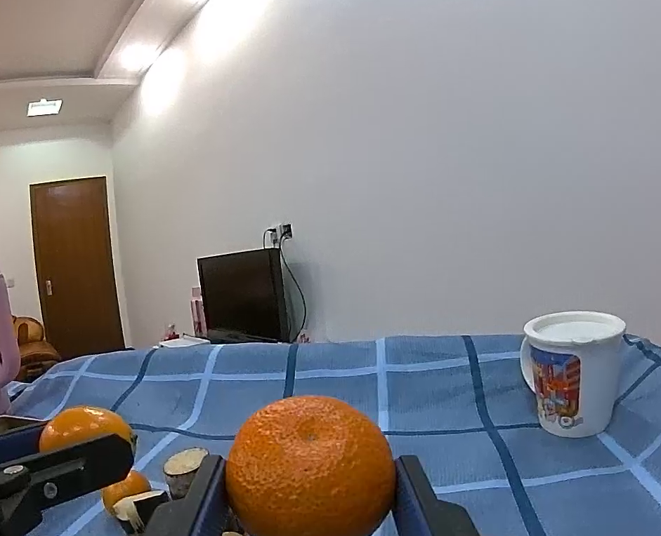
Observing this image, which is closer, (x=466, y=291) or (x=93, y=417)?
(x=93, y=417)

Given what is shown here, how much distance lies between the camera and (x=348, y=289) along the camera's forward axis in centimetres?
180.8

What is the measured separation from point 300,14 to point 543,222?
1.498 metres

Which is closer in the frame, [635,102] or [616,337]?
[616,337]

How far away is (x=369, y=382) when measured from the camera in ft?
1.489

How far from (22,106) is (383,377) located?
445.1 cm

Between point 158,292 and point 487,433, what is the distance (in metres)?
3.474

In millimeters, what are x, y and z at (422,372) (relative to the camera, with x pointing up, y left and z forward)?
(-110, -101, 450)

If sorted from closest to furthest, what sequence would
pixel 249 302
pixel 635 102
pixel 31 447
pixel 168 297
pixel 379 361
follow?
pixel 31 447 < pixel 379 361 < pixel 635 102 < pixel 249 302 < pixel 168 297

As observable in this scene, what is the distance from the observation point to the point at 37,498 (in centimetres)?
9.4

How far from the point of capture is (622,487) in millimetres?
225

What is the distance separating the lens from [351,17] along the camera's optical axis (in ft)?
5.344

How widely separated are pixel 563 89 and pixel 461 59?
0.374 meters

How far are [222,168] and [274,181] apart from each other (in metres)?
0.530

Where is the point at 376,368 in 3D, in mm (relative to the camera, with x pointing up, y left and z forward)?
(-110, -51, 465)

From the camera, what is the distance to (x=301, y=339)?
199.9 centimetres

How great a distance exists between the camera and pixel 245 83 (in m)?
2.235

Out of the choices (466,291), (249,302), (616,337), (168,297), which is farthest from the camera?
(168,297)

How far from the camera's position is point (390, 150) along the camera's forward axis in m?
1.576

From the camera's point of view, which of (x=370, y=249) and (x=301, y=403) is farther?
(x=370, y=249)

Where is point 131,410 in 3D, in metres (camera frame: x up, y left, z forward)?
(-0.158, 0.231, 0.440)

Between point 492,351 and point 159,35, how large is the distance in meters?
3.522

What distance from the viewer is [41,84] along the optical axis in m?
2.962
